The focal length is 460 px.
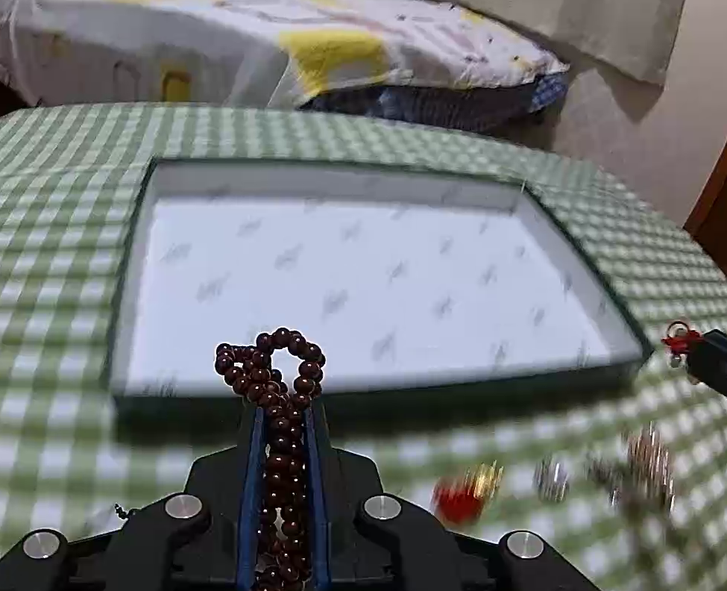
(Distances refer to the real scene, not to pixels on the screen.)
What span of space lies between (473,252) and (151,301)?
0.806 feet

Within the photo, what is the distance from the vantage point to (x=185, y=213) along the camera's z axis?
12.73 inches

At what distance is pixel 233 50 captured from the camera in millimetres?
583

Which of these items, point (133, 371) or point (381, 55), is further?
point (381, 55)

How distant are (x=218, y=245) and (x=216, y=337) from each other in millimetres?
84

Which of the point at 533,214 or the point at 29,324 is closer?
the point at 29,324

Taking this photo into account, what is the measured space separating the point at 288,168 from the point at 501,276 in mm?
186

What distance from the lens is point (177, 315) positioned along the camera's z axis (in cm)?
25.0

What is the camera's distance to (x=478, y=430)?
0.791 ft

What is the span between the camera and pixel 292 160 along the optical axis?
1.143 feet

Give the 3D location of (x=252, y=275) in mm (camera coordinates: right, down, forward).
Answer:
(-71, -13, 288)

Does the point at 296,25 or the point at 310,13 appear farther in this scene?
the point at 310,13

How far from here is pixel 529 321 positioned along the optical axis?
1.045 feet

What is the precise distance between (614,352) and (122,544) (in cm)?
34.1

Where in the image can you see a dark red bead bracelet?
(278, 369)

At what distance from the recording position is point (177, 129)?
47.2 cm

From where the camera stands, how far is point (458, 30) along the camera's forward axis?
118.4 cm

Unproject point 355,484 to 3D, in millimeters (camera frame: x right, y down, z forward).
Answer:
(-1, 39, 89)
